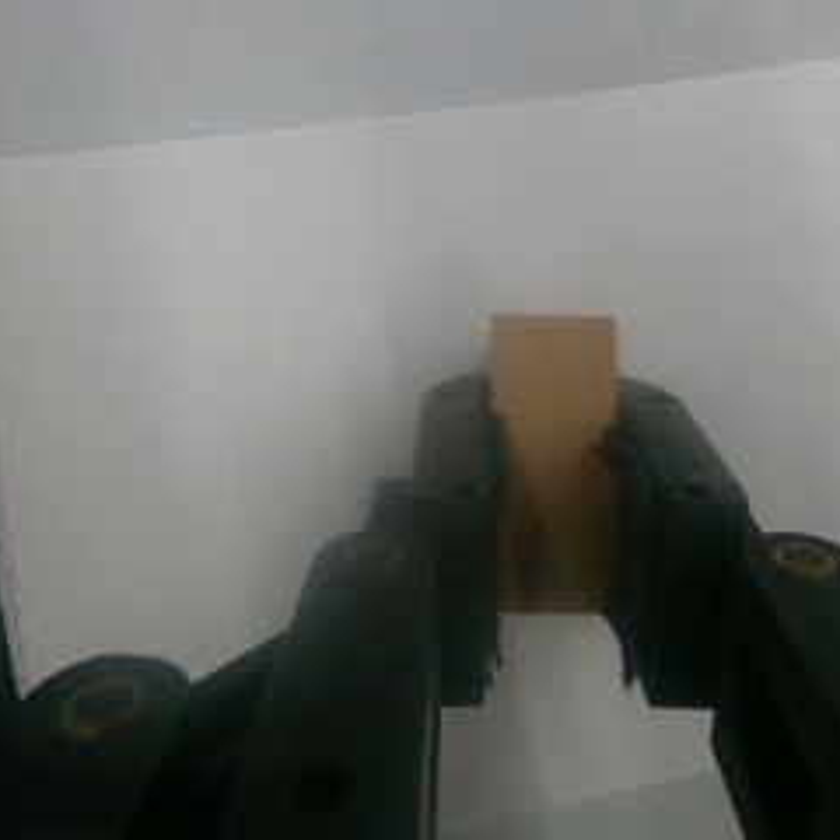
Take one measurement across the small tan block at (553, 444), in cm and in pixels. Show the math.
True span ≈ 3.5 cm
Edges: (553, 316), (553, 610)
Apparent span = 610 - 316 = 294 px
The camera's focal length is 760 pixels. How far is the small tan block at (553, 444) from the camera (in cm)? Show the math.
Distance = focal length · true span / apparent span = 760 · 3.5 / 294 = 9.0 cm
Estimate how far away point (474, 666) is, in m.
0.080
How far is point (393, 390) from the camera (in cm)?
11.1
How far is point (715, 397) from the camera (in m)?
0.115
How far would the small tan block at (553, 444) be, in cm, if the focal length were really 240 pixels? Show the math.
Distance = focal length · true span / apparent span = 240 · 3.5 / 294 = 2.9 cm
